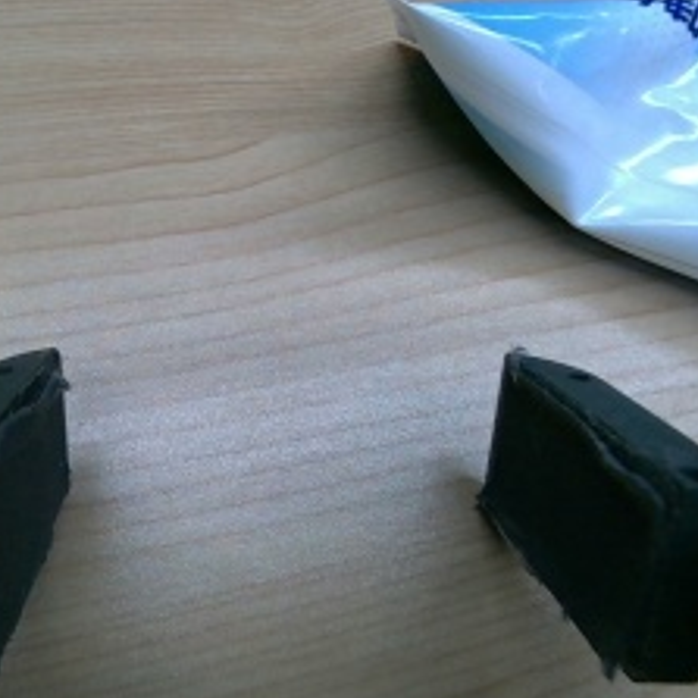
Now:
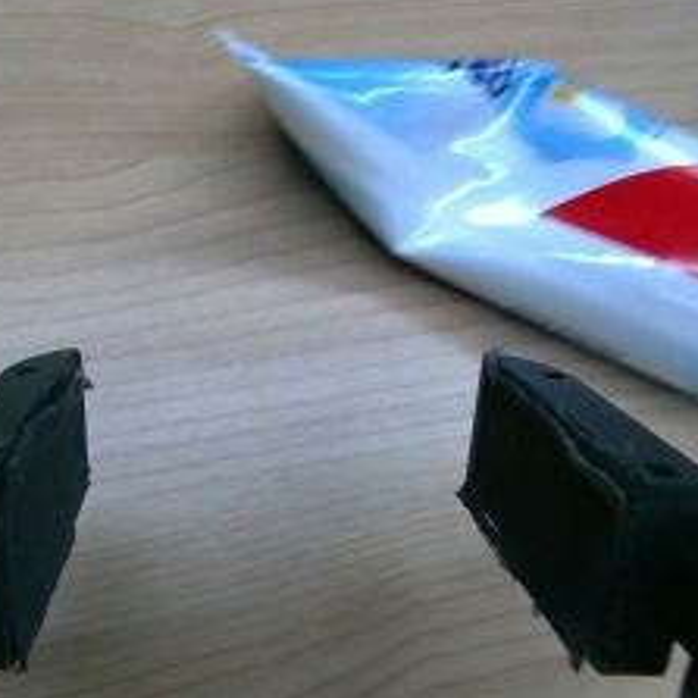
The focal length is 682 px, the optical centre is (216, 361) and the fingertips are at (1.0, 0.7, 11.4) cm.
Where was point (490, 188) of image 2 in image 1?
[694, 142]
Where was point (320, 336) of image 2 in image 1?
[489, 325]
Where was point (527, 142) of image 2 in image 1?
out of view
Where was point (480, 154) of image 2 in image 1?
[679, 104]
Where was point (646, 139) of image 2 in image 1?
out of view
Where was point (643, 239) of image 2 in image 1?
out of view
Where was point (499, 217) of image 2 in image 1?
out of view
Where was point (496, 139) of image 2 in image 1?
[697, 84]
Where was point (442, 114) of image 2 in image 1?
[635, 57]
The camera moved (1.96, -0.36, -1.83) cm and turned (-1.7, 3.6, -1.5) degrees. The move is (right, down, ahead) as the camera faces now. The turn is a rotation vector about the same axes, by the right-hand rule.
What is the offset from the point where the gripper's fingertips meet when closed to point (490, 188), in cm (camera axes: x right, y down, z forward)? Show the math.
Same point in image 1: (694, 142)
Lens distortion: small
Without the rotation = (694, 142) rotated by (1.7, -3.6, 1.5) degrees = (642, 141)
Parallax in x = 642 - 490 = 152 px
Pixels from centre = 642 - 216 = 426 px
Depth = (focal length · move right - pixels from centre · move ahead) / parallax = (682 · 1.96 - 426 · (-1.83)) / 152 = (1336.72 - (-779.58)) / 152 = 2116.3 / 152 = 13.9 cm
Right of the camera = (x - centre x) · depth / focal length = (490 - 216) · 13.9 / 682 = 5.6 cm
Down from the camera = (y - centre y) · depth / focal length = (188 - 361) · 13.9 / 682 = -3.5 cm
Offset = (right, down, depth) - fingertips = (5.6, -3.5, 13.9) - (1.0, 0.7, 11.4) = (4.6, -4.2, 2.5) cm
Would the fingertips close on that exact spot? no
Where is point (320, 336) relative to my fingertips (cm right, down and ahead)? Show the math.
Same point in image 1: (489, 325)
Lens distortion: small
Without the rotation = (489, 325) rotated by (1.7, -3.6, 1.5) degrees = (442, 312)
Parallax in x = 442 - 320 = 122 px
Pixels from centre = 442 - 216 = 226 px
Depth = (focal length · move right - pixels from centre · move ahead) / parallax = (682 · 1.96 - 226 · (-1.83)) / 122 = (1336.72 - (-413.58)) / 122 = 1750.3 / 122 = 14.3 cm
Right of the camera = (x - centre x) · depth / focal length = (320 - 216) · 14.3 / 682 = 2.2 cm
Down from the camera = (y - centre y) · depth / focal length = (336 - 361) · 14.3 / 682 = -0.5 cm
Offset = (right, down, depth) - fingertips = (2.2, -0.5, 14.3) - (1.0, 0.7, 11.4) = (1.2, -1.2, 2.9) cm
Would the fingertips close on that exact spot? no
